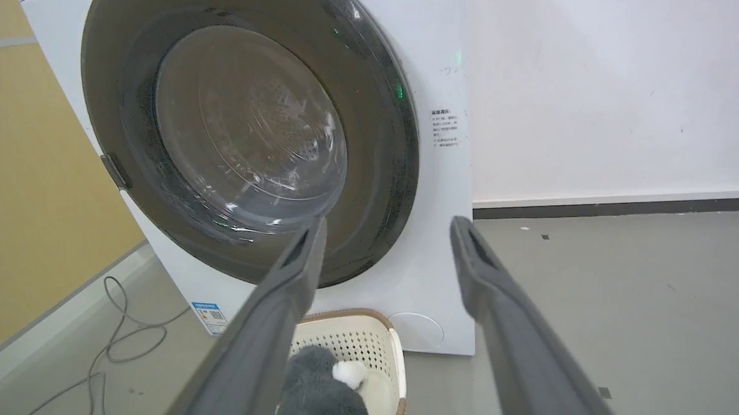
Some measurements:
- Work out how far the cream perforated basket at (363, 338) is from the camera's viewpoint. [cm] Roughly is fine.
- The estimated depth of the cream perforated basket at (363, 338) from the camera is 59 cm.
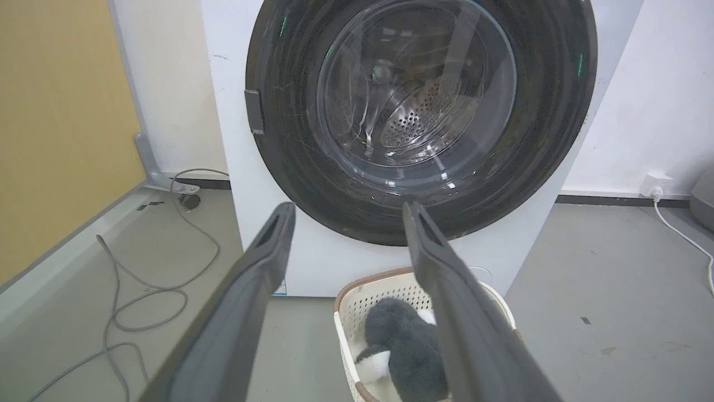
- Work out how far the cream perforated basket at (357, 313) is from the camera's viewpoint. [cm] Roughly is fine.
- The estimated depth of the cream perforated basket at (357, 313) from the camera is 57 cm.
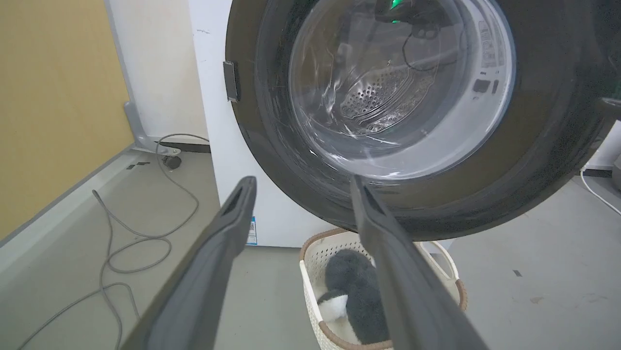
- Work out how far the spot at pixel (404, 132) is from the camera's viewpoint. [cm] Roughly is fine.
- The estimated depth of the spot at pixel (404, 132) from the camera is 48 cm.
